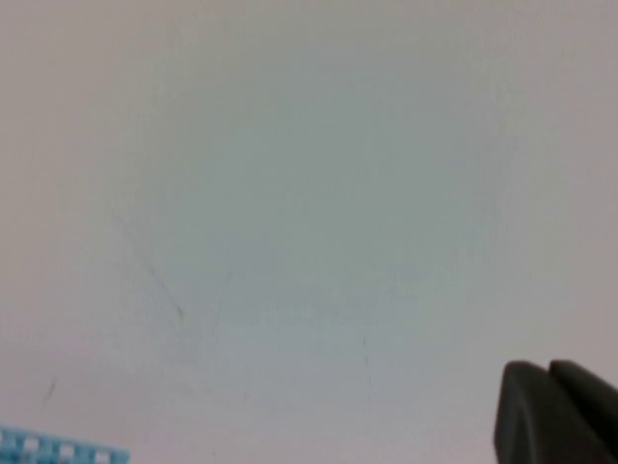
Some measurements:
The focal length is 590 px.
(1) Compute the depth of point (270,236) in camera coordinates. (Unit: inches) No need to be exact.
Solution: 24 in
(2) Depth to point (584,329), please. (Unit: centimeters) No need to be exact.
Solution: 64 cm
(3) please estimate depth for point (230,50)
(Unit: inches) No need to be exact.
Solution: 23 in
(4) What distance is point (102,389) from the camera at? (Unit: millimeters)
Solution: 618 mm
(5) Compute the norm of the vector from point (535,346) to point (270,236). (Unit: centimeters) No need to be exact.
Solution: 31 cm
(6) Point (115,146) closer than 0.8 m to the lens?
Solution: yes
